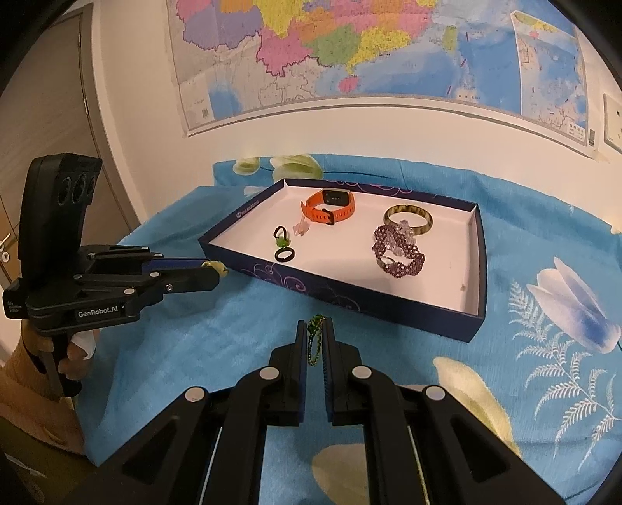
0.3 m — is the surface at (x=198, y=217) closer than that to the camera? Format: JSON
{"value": false}
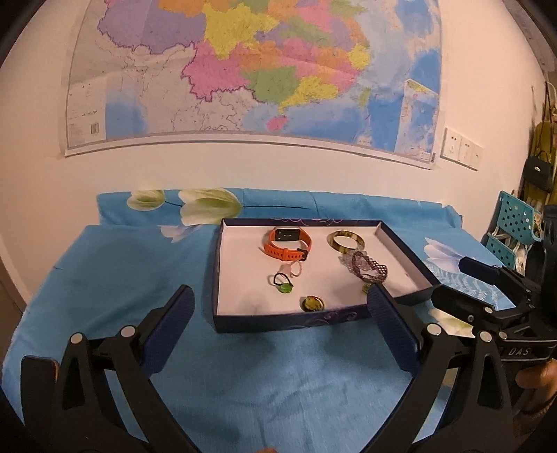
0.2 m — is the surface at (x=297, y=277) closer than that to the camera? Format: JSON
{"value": false}
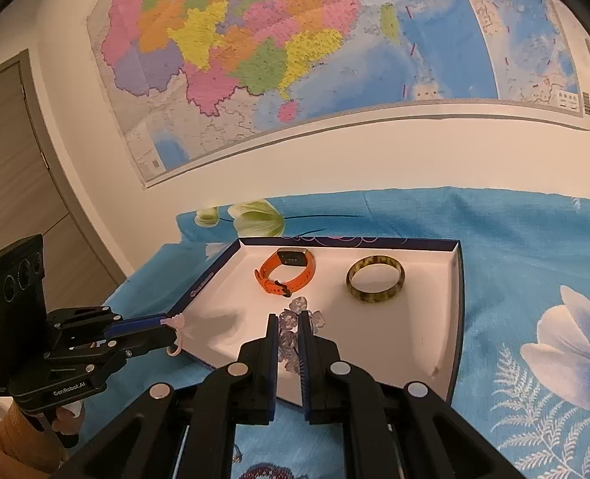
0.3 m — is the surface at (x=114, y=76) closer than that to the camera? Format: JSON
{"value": false}
